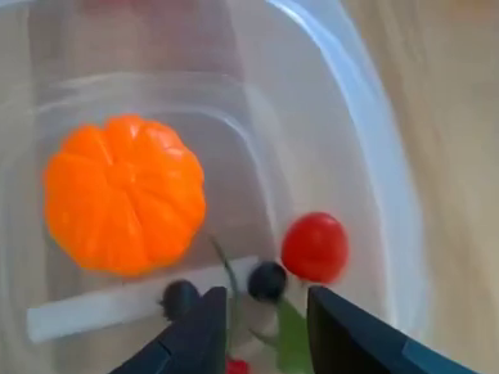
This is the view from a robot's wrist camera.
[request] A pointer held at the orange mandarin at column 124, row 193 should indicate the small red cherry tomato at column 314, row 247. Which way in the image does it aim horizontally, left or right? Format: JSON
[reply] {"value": "right"}
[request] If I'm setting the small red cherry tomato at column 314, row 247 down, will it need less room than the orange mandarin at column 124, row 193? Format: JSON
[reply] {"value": "yes"}
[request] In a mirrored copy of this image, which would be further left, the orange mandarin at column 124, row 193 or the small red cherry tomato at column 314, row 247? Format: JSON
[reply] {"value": "the small red cherry tomato"}
